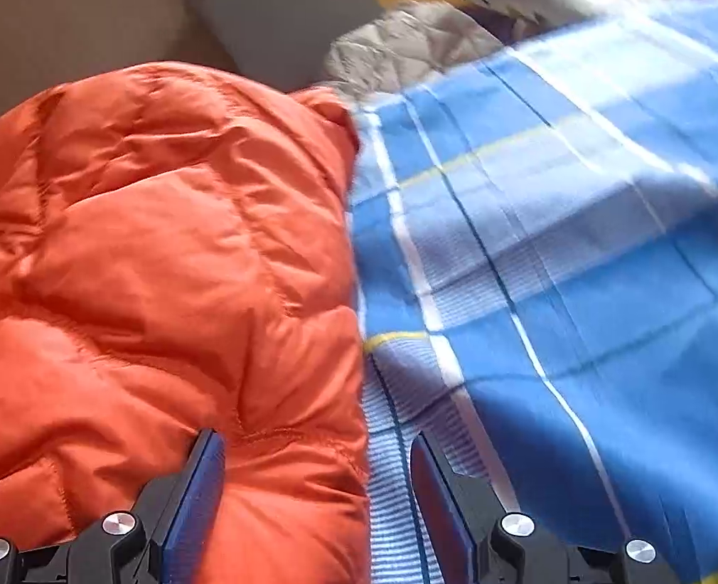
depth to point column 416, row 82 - 73.6 cm.
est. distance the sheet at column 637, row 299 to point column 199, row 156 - 19.9 cm.
